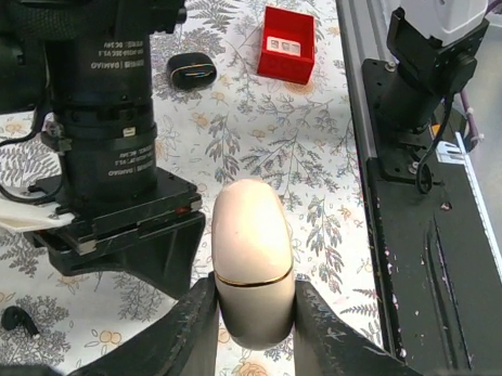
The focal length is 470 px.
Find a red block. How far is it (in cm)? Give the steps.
Pixel: (286, 68)
Edge pixels: (261, 41), (314, 51)
Apparent size = √((314 − 261)² + (51 − 41)²) = 54 px
Real size ≈ 7.0 cm
Distance = focal length × real size ÷ apparent size = 470 × 7.0 ÷ 54 = 60.9 cm
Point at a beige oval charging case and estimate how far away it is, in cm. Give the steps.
Pixel: (253, 251)
Edge pixels: (246, 178), (259, 350)
Apparent size = √((259 − 246)² + (350 − 178)²) = 172 px
Real size ≈ 5.0 cm
Distance = focal length × real size ÷ apparent size = 470 × 5.0 ÷ 172 = 13.7 cm
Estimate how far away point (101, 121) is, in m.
0.251
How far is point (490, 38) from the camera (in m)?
0.713
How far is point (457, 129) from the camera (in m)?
0.579
